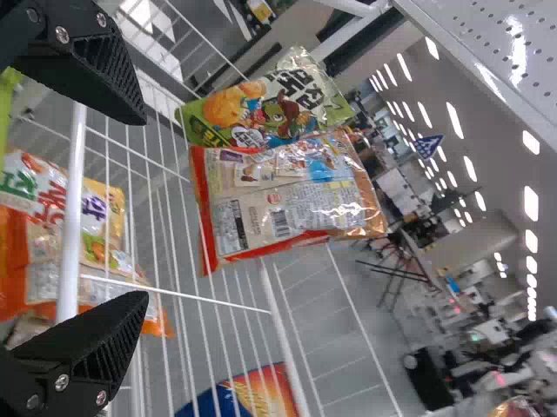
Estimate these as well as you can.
[request] Depth reading at the point at (216, 122) (centimeters)? Leave out the unit.
[reply] 48.7
[request] Distance from the point at (126, 360) to the point at (417, 380) (centimeters)? Leave out the unit.
[reply] 388.8
[request] Give the depth of the point at (270, 144) relative to the camera. I need it in centimeters. Leave out the unit.
[reply] 47.8
[request] The point at (464, 43) is how far from the camera (centimeters)? Leave out the unit.
[reply] 41.2
